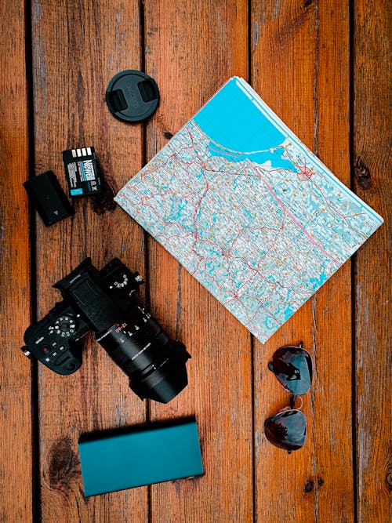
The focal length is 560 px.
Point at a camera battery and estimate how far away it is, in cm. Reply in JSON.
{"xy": [48, 197], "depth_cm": 70.5}
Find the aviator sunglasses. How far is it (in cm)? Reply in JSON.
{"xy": [296, 386], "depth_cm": 74.3}
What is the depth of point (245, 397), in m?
0.753
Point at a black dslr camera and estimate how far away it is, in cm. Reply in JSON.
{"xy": [110, 330], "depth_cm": 65.5}
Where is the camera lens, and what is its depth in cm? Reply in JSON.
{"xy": [147, 355], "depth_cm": 66.7}
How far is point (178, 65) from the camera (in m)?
0.728
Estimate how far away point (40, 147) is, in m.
0.719
